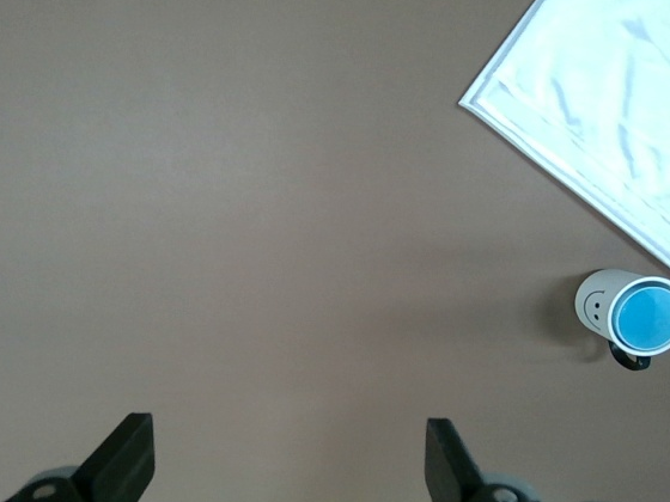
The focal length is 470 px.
<question>What distance separates the mug at (x=596, y=301) from the camera in centimetres? A rough figure will do. Return JSON.</question>
<answer>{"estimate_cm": 58}</answer>
<question>What distance separates point (x=432, y=334) from the camera in centimetres? A rough figure will do. Return JSON.</question>
<answer>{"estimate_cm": 62}</answer>
<question>What distance separates the cup at (x=649, y=316) from the camera in centimetres? A rough figure will do. Return JSON.</question>
<answer>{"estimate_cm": 54}</answer>
<question>What distance separates point (x=64, y=359) from the camera in centimetres? A rough figure will do. Return JSON.</question>
<answer>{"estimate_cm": 61}</answer>
